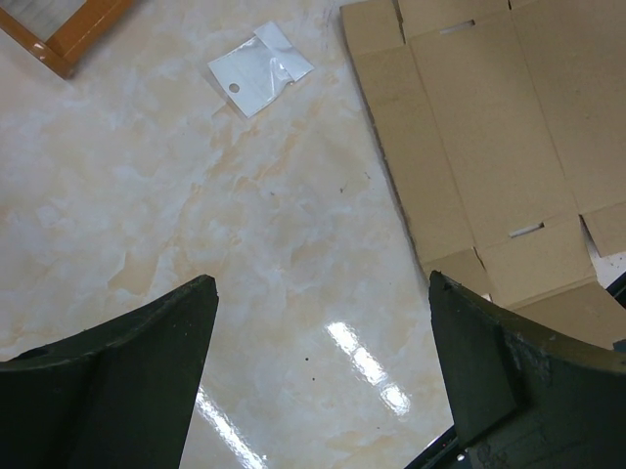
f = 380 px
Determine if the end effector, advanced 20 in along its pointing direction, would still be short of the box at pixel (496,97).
No.
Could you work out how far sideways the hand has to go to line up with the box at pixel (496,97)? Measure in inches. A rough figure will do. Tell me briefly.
6 in right or so.
